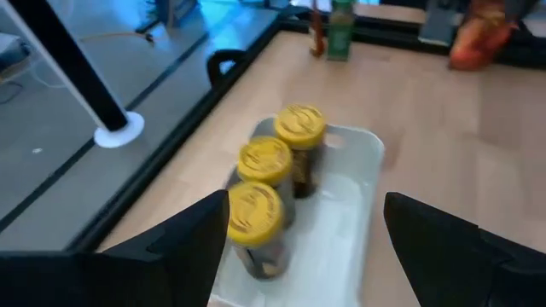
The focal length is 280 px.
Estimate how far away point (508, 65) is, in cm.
46.7
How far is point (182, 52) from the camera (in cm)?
230.5
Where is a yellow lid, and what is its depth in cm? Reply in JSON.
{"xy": [254, 225], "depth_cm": 19.8}
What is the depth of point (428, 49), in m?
0.503
